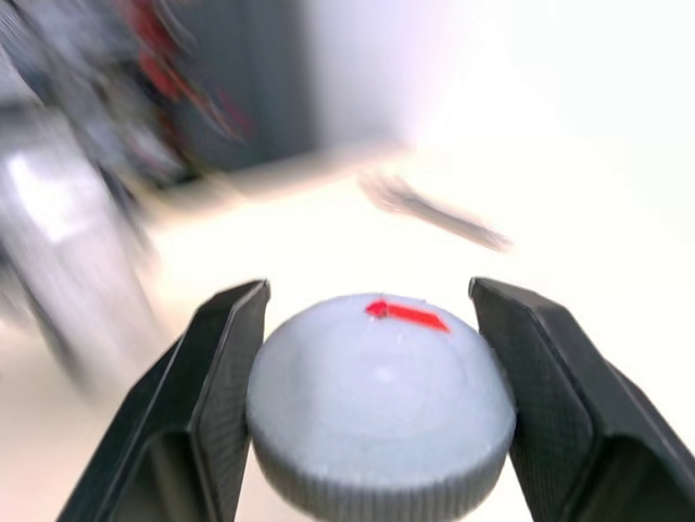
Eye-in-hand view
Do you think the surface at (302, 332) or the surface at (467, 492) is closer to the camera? the surface at (467, 492)
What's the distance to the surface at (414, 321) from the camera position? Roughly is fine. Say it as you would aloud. eight centimetres
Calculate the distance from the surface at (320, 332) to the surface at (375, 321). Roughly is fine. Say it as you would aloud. one centimetre
